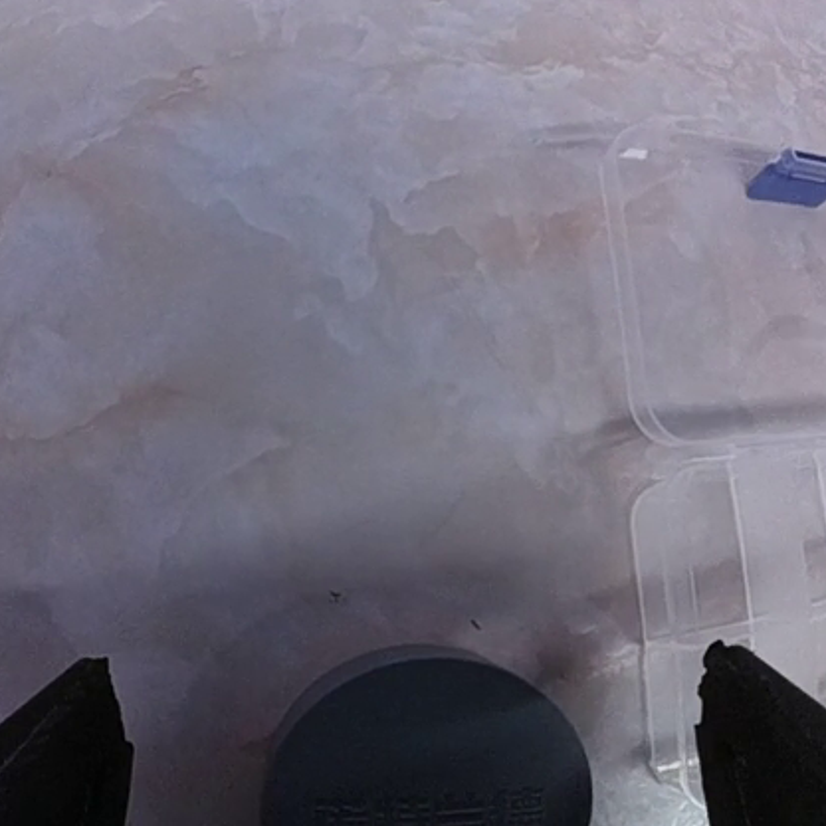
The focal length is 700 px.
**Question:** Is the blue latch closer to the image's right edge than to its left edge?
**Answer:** yes

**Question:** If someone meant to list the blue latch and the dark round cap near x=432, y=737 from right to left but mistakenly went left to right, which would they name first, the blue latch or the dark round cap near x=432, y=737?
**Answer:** the dark round cap

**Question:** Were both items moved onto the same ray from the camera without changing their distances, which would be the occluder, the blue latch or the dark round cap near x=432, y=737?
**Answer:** the dark round cap

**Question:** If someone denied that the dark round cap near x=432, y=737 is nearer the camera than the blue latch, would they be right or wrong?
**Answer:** wrong

